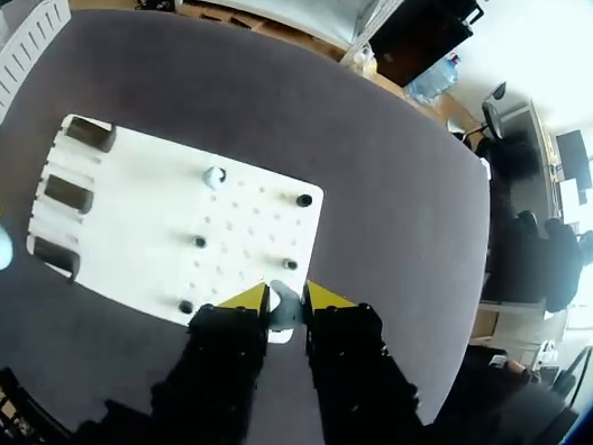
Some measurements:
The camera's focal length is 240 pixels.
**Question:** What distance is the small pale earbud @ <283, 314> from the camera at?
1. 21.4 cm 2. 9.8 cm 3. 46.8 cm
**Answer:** 2.

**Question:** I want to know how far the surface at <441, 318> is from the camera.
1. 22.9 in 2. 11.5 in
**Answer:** 2.

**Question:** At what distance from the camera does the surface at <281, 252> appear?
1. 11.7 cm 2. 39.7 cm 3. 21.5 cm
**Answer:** 3.

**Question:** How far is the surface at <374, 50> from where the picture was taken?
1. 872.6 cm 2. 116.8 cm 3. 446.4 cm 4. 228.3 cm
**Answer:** 2.

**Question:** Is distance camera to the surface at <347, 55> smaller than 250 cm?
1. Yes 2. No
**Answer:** 1.

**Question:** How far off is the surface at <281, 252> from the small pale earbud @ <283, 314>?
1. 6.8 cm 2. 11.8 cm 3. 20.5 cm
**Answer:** 2.

